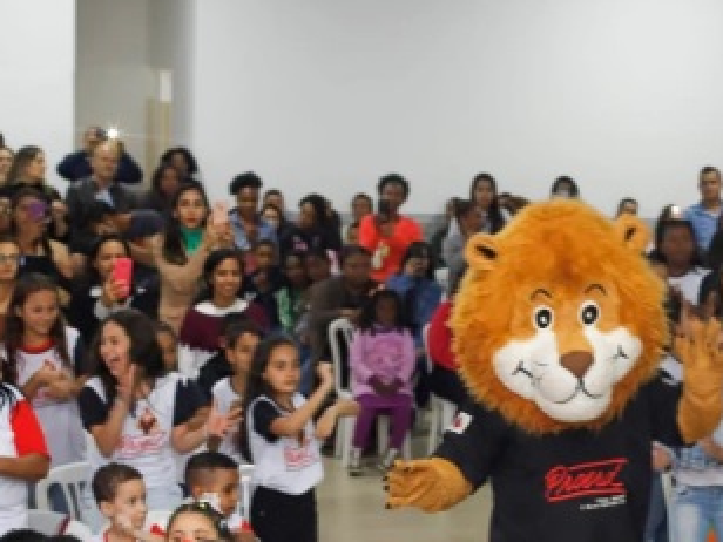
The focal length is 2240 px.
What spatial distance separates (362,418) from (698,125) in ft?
19.7

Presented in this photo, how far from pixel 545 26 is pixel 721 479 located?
919 centimetres

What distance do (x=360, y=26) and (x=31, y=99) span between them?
2.41 meters

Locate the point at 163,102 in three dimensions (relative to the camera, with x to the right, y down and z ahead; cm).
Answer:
(-149, -128, 1722)

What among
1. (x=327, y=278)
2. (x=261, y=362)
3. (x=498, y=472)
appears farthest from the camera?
(x=327, y=278)

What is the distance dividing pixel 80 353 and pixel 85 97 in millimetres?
9177

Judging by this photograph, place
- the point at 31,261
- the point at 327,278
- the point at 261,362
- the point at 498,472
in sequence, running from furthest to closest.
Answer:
the point at 327,278 → the point at 31,261 → the point at 261,362 → the point at 498,472

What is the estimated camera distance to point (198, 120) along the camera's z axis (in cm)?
1619

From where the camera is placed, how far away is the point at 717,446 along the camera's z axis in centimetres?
779

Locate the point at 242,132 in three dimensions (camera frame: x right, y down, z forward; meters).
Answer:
(-0.84, -0.99, 16.26)

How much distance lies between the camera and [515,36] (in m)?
16.7

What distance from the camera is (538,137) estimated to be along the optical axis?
16826 mm

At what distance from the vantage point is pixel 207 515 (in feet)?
20.6

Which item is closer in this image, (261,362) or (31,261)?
(261,362)

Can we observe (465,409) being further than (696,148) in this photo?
No

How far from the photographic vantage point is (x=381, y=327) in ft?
39.0

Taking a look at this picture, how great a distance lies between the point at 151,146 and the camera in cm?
1734

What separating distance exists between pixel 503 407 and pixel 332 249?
7.53 meters

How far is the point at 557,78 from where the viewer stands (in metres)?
16.8

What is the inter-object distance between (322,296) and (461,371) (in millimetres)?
5446

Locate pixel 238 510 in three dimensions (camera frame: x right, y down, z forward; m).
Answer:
(-0.40, 0.78, 7.37)

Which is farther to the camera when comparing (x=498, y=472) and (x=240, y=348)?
(x=240, y=348)

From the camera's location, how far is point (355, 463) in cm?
1228
